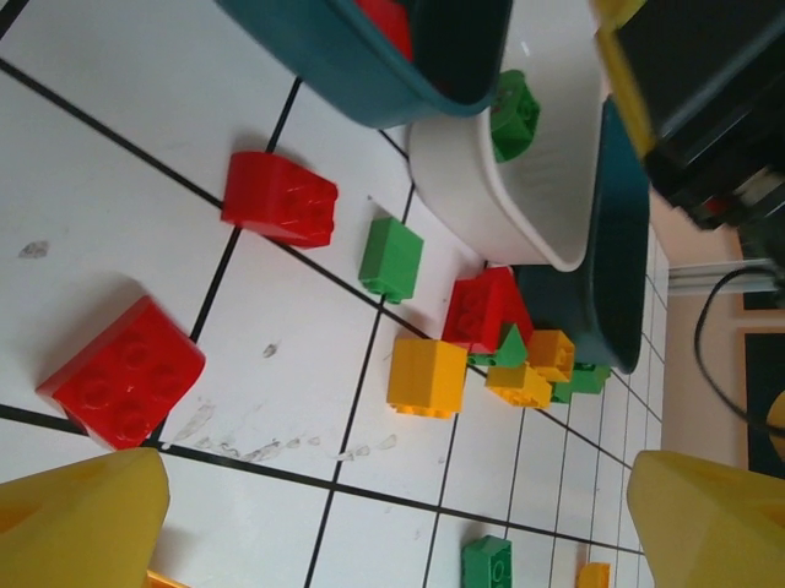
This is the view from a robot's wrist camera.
[request] Reading this image like a line of Arabic text, which would you reach first, the small green brick at 393,257 or the loose red brick at 124,371? Return JSON.
[reply] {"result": "the small green brick"}
[request] Of the loose red brick at 124,371 or the small green brick at 393,257, which one would someone be wrong to call the one on the right in this photo? Return JSON.
[reply] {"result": "the loose red brick"}
[request] If this picture were rotated 90 degrees clockwise, which of the small green brick at 393,257 or the loose red brick at 124,371 would be further left? Return JSON.
[reply] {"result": "the loose red brick"}
[request] Is `depth(the loose red brick at 124,371) - depth(the small green brick at 393,257)` negative or positive? Return JSON.
[reply] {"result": "negative"}
[request] If the picture loses rows of pixels from its bottom, does the loose red brick at 124,371 outlast the small green brick at 393,257? Return JSON.
[reply] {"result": "no"}
